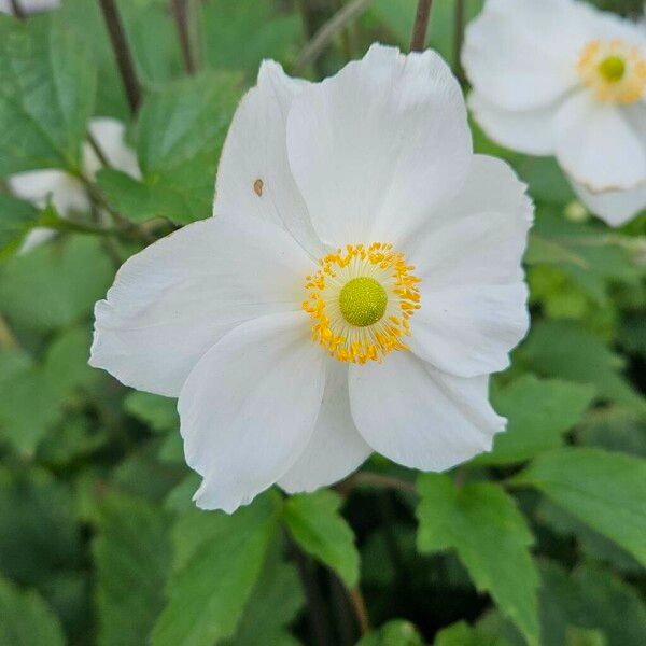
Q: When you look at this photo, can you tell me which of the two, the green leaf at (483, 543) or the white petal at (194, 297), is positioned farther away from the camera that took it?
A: green leaf
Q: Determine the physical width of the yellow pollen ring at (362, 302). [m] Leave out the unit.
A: 0.019
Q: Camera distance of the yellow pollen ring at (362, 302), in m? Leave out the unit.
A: 0.191
